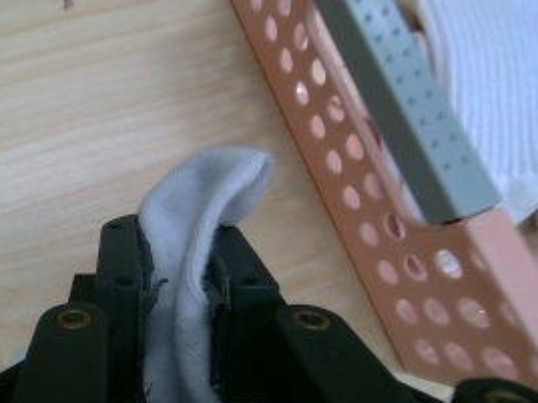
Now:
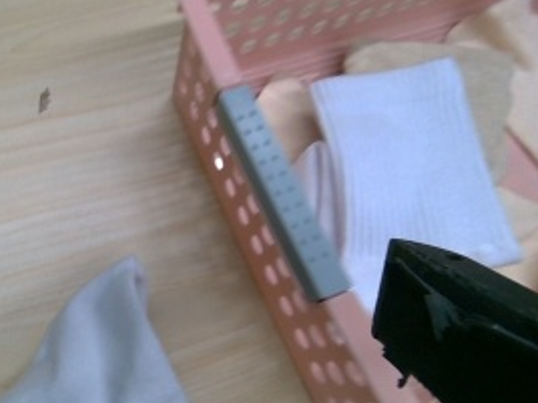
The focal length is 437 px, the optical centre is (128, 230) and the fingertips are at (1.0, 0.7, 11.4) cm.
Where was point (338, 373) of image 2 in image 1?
[442, 313]
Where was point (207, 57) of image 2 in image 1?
out of view
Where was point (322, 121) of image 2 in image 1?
[421, 6]
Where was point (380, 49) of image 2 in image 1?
out of view
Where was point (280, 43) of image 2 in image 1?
out of view
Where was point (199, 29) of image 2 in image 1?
out of view
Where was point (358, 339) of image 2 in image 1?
[505, 270]
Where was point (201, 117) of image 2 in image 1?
[267, 5]
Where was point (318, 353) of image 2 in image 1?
[412, 289]
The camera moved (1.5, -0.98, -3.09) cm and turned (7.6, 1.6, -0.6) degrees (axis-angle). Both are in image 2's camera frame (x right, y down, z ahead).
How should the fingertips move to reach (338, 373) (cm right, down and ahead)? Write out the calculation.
In image 1: (442, 313)
Lens distortion: small
Corrected for the turn = (442, 313) rotated by (-7.6, -1.6, 0.6) degrees = (433, 376)
Disparity in x = 433 - 338 = 95 px
Pixels from centre = 433 - 128 = 305 px
Depth = (focal length · move right - pixels from centre · move ahead) / disparity = (437 · 1.5 - 305 · (-3.09)) / 95 = (655.5 - (-942.45)) / 95 = 1597.95 / 95 = 16.8 cm
Right of the camera = (x - centre x) · depth / focal length = (338 - 128) · 16.8 / 437 = 8.1 cm
Down from the camera = (y - centre y) · depth / focal length = (373 - 230) · 16.8 / 437 = 5.5 cm
From the fingertips = (right, down, depth) - fingertips = (8.1, 5.5, 16.8) - (1.0, 0.7, 11.4) = (7.1, 4.8, 5.4) cm
Would the fingertips close on that exact spot? no
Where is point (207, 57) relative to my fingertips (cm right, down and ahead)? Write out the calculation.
In image 1: out of view, so can't triangulate
Estimated depth ≈ 15.9 cm
Right of the camera = (x - centre x) · depth / focal length = (207 - 128) · 15.9 / 437 = 2.9 cm
Down from the camera = (y - centre y) · depth / focal length = (57 - 230) · 15.9 / 437 = -6.3 cm
From the fingertips = (right, down, depth) - fingertips = (2.9, -6.3, 15.9) - (1.0, 0.7, 11.4) = (1.9, -7.0, 4.5) cm
Would the fingertips close on that exact spot? no
